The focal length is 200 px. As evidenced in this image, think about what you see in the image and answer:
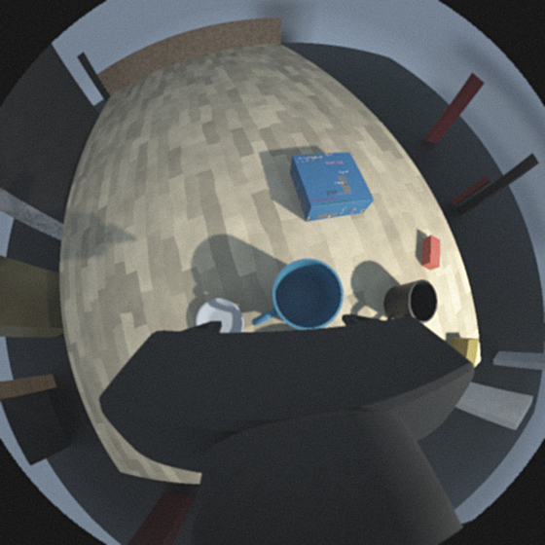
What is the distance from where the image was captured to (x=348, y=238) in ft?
1.12

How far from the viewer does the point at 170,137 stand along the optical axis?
39.9 centimetres

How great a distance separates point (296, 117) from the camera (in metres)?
0.41

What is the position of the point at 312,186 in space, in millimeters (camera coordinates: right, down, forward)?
(67, -142, 301)

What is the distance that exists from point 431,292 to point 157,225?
52.2 centimetres

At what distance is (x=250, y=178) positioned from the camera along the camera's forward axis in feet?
1.20

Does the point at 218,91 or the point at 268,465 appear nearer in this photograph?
the point at 268,465

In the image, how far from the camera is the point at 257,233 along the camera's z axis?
34.1 cm

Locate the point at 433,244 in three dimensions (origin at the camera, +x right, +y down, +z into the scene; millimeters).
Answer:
(330, -57, 309)

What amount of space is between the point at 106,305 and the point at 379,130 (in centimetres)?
81.8

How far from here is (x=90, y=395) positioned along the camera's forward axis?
0.876 feet

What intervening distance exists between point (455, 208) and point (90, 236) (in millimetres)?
2325

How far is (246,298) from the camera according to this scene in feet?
1.05

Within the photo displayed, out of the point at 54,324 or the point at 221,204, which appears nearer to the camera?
the point at 221,204

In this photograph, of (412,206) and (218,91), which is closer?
(412,206)

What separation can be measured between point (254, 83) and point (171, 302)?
0.72 meters

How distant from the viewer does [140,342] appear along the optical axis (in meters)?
0.30

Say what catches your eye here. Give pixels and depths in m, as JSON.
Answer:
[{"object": "box", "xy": [329, 185], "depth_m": 0.302}, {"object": "block", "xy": [430, 252], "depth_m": 0.307}, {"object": "mug", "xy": [306, 295], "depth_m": 0.316}, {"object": "bowl", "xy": [222, 313], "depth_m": 0.310}]
